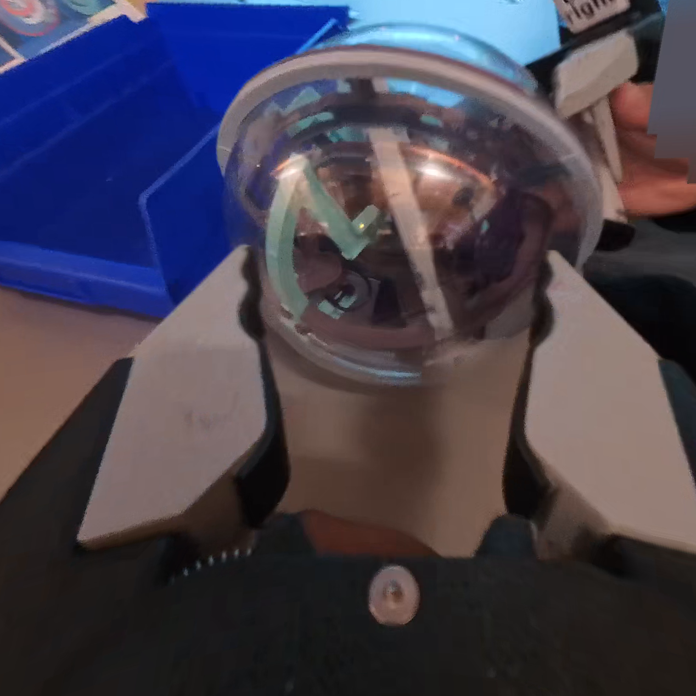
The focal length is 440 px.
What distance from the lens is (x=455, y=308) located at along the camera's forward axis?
14.6cm

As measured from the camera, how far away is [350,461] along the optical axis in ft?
0.750

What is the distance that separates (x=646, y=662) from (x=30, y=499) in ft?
0.263

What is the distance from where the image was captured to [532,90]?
122 mm

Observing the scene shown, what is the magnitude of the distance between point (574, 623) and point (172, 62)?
547mm

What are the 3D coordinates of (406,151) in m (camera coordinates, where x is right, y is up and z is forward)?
(0.018, 0.060, 0.126)

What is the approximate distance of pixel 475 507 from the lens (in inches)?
8.10

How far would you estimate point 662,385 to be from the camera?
76mm

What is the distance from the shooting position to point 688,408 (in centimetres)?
7.3

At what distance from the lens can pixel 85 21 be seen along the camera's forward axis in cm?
41.0

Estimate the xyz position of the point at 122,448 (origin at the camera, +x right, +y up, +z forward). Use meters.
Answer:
(-0.035, -0.015, 0.078)

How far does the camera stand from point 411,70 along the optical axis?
0.375ft

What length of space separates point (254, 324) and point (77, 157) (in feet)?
1.227

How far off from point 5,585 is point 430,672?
0.052 metres

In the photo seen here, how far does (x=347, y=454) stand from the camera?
231mm

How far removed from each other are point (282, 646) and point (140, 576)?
0.072 ft

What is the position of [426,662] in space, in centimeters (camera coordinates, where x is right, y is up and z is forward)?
(0.9, -3.1, 4.9)
